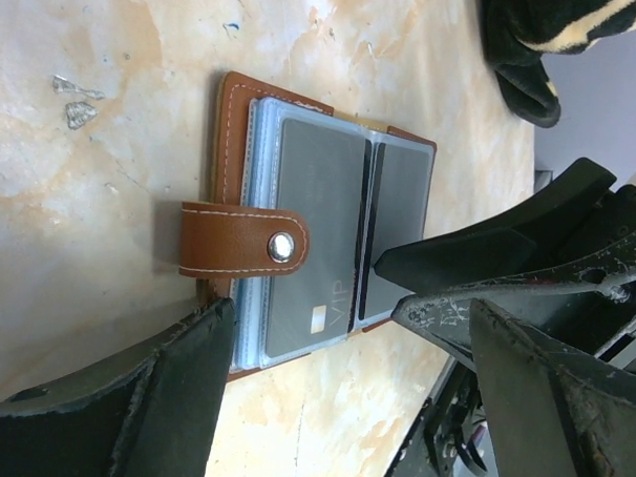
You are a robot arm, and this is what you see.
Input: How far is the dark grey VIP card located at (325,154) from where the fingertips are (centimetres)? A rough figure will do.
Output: 6 cm
